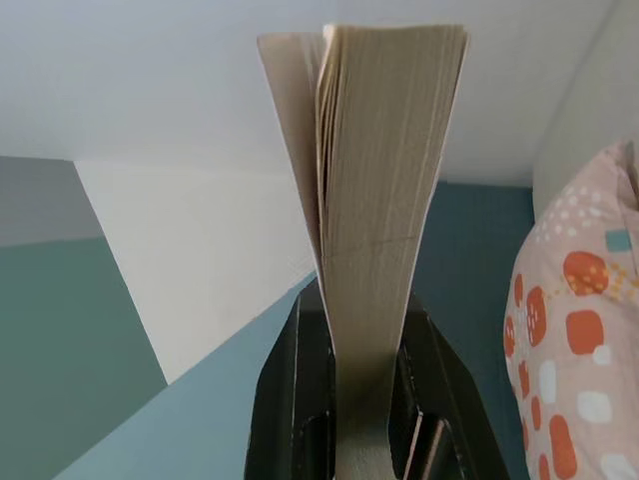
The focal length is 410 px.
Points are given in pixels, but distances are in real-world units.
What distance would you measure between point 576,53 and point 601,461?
72.5cm

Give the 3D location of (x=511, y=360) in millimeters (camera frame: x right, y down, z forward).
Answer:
(333, 214, 705)

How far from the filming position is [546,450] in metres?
0.544

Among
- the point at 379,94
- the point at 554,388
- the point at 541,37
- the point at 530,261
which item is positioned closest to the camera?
the point at 379,94

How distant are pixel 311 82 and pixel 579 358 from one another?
1.893 feet

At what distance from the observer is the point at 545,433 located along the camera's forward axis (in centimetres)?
55.0

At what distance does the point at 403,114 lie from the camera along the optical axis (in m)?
0.062

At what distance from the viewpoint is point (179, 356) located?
96.9 cm

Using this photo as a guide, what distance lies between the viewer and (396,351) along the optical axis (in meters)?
0.073

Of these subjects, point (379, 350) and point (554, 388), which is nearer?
point (379, 350)

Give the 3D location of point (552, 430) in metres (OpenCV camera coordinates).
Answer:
(0.303, 0.251, 0.531)

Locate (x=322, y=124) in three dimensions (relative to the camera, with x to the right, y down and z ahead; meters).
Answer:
(0.001, -0.017, 0.062)

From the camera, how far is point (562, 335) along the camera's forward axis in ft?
1.787

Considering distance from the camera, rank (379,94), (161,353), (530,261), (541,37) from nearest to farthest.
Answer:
1. (379,94)
2. (530,261)
3. (541,37)
4. (161,353)

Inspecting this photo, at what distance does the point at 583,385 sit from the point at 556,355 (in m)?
0.057

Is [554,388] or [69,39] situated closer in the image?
[554,388]

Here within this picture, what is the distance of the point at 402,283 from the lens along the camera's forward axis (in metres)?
0.069

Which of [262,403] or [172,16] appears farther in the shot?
[172,16]

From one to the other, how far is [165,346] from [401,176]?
102.8 centimetres

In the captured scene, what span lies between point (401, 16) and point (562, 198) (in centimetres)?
44.3

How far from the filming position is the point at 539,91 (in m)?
0.865

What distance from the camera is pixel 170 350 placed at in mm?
975

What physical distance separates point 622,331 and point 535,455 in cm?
22.6
